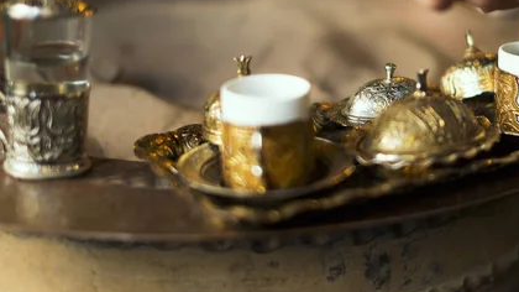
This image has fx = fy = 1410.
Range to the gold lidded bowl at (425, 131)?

Looking through the camera, the gold lidded bowl at (425, 131) is about 84.6 centimeters away.

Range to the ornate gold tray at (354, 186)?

Looking through the camera, the ornate gold tray at (354, 186) is about 83.1 centimeters away.

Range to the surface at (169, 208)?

Looking through the camera, the surface at (169, 208) is about 81.8 centimeters away.

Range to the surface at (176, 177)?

Looking through the camera, the surface at (176, 177) is about 83.4 centimeters away.

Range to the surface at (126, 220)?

Looking through the camera, the surface at (126, 220) is about 80.4 centimeters away.

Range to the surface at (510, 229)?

Looking through the camera, the surface at (510, 229) is about 93.0 centimeters away.

